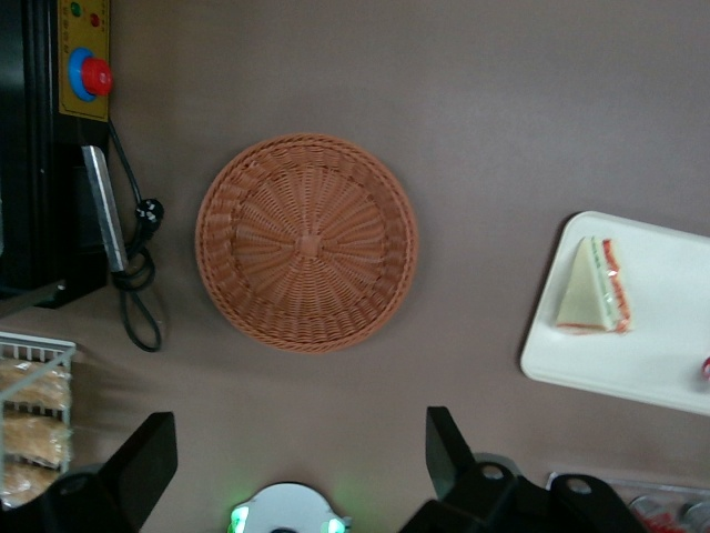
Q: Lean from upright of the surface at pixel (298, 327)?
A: 39°
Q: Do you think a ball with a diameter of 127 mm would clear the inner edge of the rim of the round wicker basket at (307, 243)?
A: Yes
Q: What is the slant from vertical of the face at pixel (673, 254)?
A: 90°
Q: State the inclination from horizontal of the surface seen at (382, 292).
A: 51°
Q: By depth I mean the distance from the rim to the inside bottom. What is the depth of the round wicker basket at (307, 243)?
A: 47 mm
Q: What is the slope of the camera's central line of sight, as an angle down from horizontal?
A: 78°
